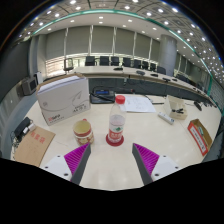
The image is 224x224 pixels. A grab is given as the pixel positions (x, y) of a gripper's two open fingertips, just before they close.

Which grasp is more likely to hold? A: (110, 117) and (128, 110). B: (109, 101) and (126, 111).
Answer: B

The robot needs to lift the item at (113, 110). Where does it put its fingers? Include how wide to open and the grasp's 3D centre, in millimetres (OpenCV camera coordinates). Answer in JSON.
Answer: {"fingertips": [[111, 105], [127, 107]], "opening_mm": 53, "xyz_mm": [21, -18, 287]}

